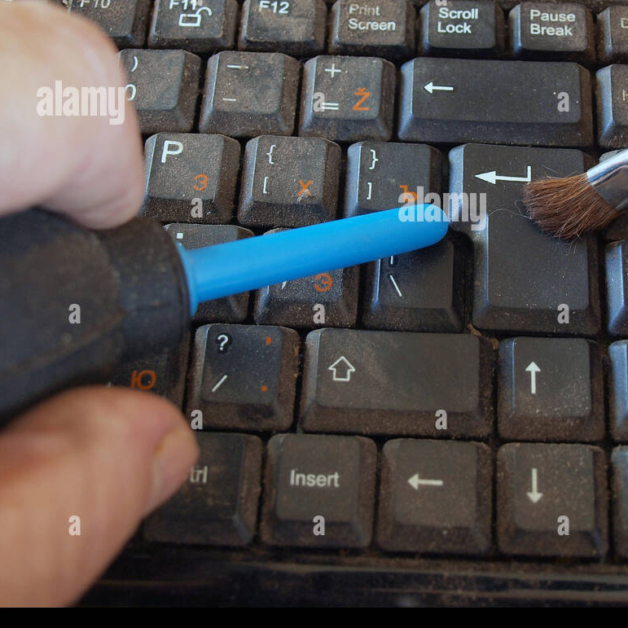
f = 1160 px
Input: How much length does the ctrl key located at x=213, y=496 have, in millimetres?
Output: 21 millimetres.
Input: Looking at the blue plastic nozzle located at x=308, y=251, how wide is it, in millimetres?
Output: 8 millimetres.
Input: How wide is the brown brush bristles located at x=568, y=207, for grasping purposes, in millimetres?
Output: 11 millimetres.
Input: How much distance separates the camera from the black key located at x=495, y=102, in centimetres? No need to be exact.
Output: 22 centimetres.
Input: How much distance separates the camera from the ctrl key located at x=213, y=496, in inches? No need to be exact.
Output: 7 inches.
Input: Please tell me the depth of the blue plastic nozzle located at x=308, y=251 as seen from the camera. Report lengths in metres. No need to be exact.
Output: 0.19 metres.
